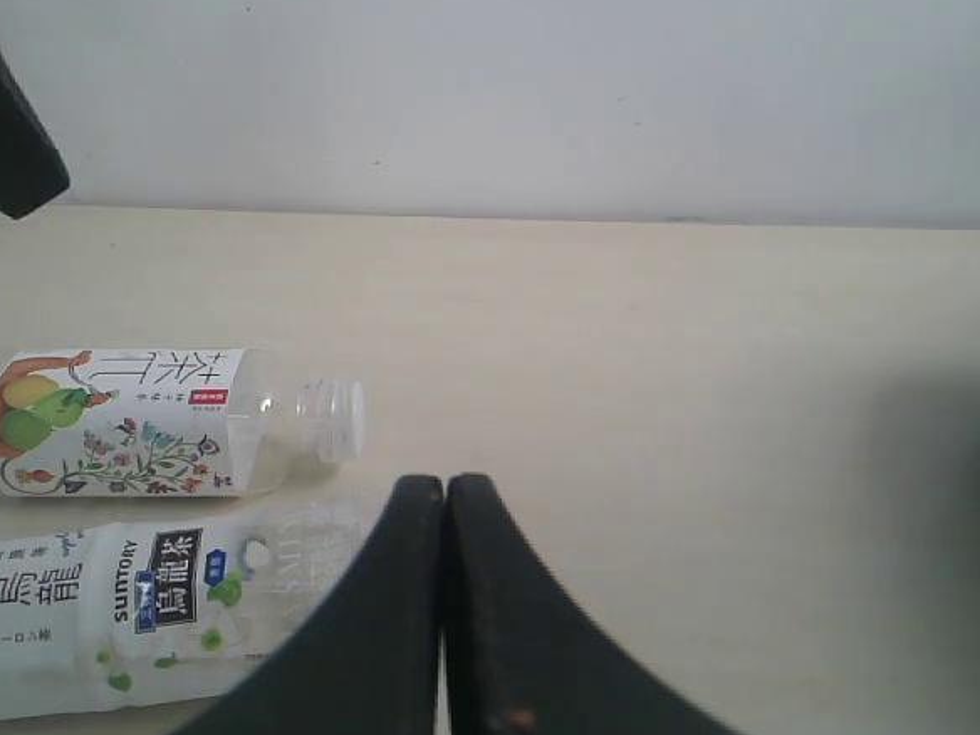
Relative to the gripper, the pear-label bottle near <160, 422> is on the left.
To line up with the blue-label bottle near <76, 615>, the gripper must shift left.
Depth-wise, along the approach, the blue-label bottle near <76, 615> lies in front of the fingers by 12.2 cm.
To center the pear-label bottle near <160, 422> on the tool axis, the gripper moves 12.2 cm to the left and 10.7 cm down.
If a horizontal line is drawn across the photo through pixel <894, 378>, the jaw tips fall below it.
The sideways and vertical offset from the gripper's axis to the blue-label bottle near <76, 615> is 11.8 cm to the left and 12.0 cm down.
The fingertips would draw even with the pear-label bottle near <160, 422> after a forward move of 22.9 cm.
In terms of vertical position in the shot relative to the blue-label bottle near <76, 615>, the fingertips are further up.
